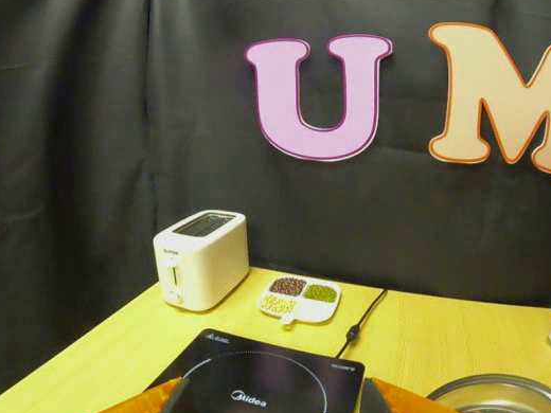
> What distance is the white toaster @ column 199, row 258 from the camera at?
57.4 centimetres
> Which has the larger distance to the camera, the spot at column 538, row 268 or the pot @ column 511, row 403?
the spot at column 538, row 268
> The spot at column 400, row 342 closer than 30 centimetres to the lens? Return a boolean.
false
> Looking at this photo, what's the depth of the spot at column 244, row 325?
57.2 centimetres
